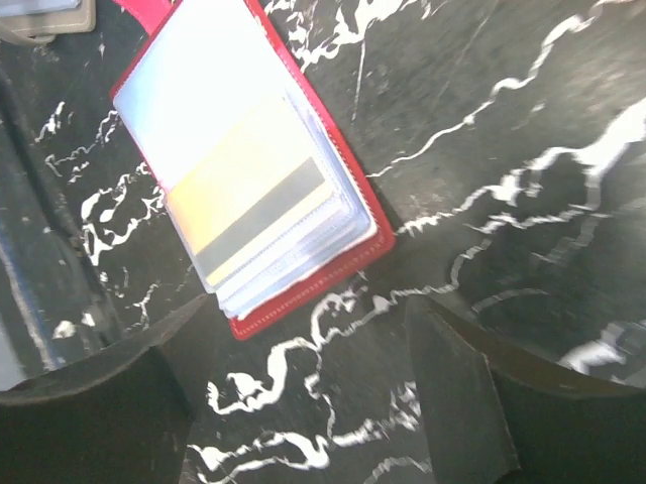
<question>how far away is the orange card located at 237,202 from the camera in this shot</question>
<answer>20.3 cm.</answer>
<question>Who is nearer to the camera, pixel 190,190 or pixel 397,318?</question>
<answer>Pixel 397,318.</answer>
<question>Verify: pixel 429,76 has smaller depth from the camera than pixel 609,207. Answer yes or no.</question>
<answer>No.</answer>
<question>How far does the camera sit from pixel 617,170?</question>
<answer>14.1 cm.</answer>
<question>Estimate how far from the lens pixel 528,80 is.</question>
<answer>15.0 cm.</answer>
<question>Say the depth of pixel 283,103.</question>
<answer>18.6 cm.</answer>
